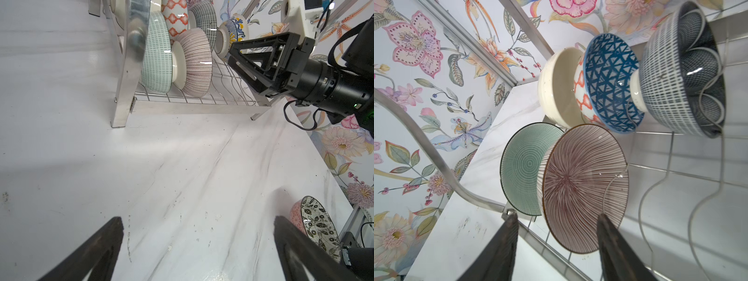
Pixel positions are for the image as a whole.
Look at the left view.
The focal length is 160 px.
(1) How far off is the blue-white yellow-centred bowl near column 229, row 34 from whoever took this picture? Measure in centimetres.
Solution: Its depth is about 39.2 centimetres.
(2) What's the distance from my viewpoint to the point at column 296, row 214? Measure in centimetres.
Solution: Depth: 30.6 centimetres.
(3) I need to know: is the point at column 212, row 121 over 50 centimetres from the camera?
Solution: no
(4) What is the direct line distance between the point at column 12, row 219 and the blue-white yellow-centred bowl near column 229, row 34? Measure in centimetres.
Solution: Best guess: 48.7 centimetres.
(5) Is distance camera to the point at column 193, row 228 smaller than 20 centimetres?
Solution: no
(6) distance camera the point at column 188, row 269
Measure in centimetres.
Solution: About 21.9 centimetres from the camera.
